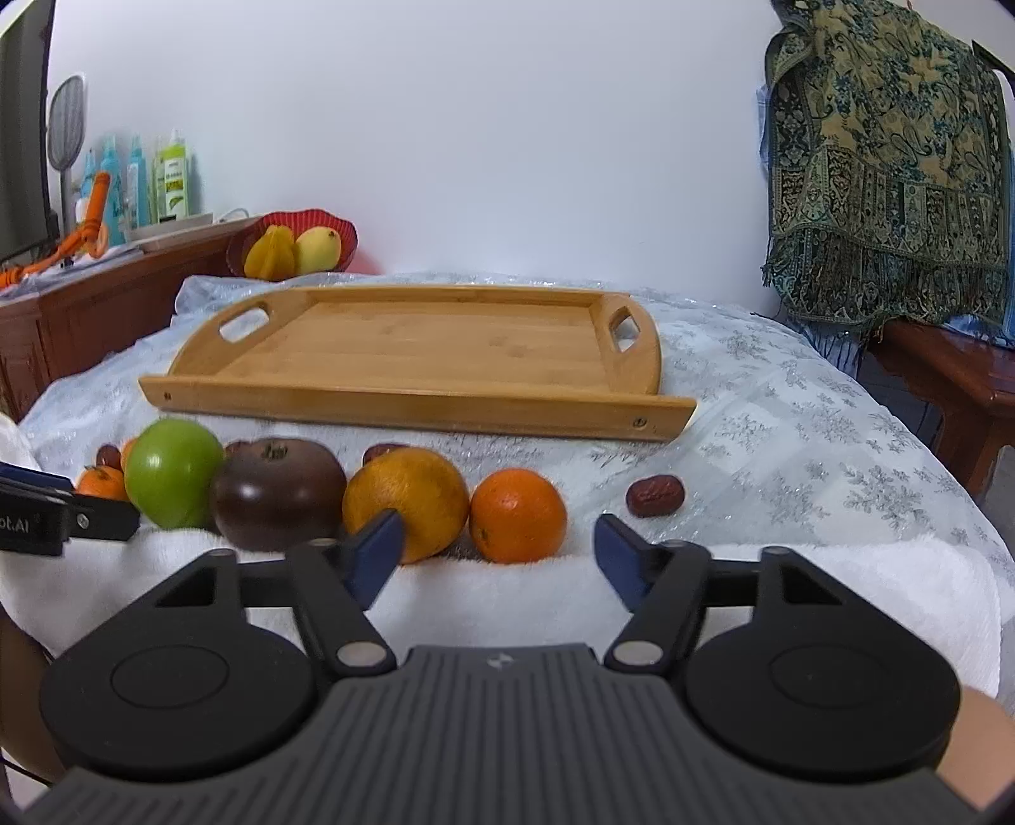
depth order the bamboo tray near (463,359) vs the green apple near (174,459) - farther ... The bamboo tray
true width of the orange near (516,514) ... 1.5 inches
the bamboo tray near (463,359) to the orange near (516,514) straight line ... 7.5 inches
